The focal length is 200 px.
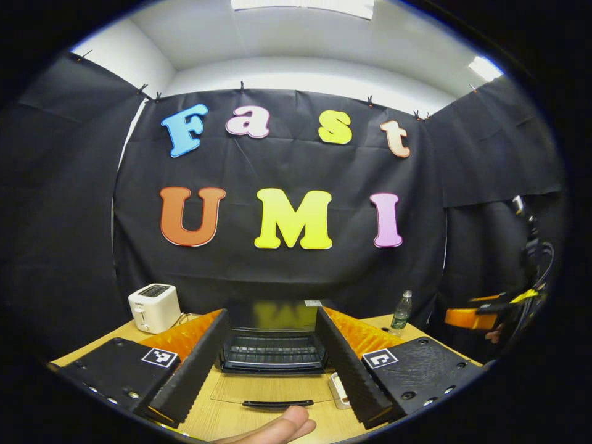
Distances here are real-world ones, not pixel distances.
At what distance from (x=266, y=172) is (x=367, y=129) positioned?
2.058 ft

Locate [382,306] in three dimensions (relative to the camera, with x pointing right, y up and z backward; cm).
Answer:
(43.3, -46.0, -82.1)

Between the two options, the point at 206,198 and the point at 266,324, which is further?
the point at 206,198

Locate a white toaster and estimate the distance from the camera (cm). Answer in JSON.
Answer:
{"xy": [154, 306], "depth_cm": 43.0}

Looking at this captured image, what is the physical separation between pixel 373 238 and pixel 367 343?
824mm

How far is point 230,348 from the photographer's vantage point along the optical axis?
40.8 centimetres

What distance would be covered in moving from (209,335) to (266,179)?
828mm

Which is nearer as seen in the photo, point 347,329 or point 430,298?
point 347,329

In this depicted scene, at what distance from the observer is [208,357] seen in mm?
77

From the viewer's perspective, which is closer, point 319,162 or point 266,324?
point 266,324

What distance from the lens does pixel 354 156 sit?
35.54 inches

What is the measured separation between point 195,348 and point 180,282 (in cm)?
81.2

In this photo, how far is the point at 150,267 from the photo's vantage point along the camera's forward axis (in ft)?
2.271

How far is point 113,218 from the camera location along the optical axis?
646mm

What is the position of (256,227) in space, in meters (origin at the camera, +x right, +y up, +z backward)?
(-0.163, -0.025, -0.811)

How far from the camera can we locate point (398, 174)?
2.954ft

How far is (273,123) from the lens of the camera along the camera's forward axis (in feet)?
2.919

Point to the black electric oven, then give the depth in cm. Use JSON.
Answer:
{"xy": [272, 346], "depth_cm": 44.2}

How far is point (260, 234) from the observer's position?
807 millimetres

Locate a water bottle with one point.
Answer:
(401, 310)
